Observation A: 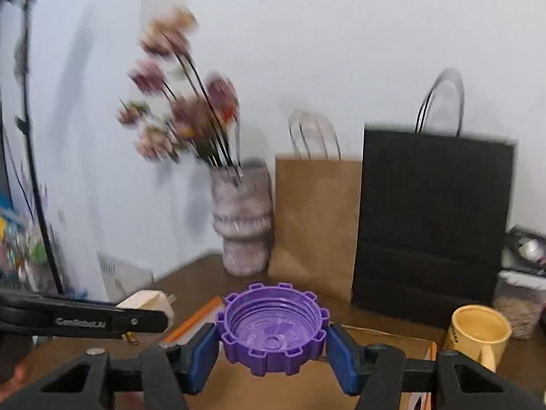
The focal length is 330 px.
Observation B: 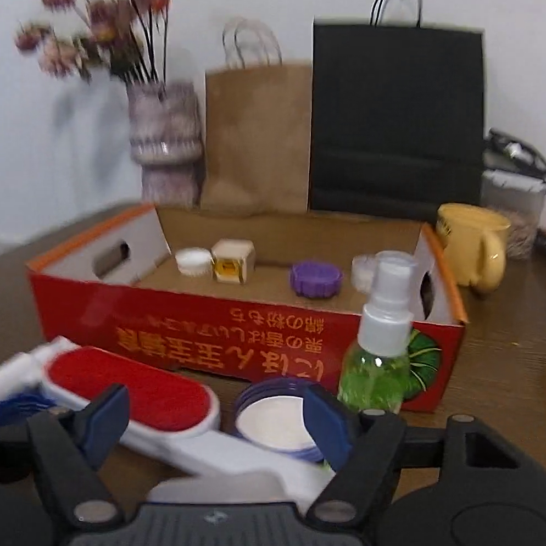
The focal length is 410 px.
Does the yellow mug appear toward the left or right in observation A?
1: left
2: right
2

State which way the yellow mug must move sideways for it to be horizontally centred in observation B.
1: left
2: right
1

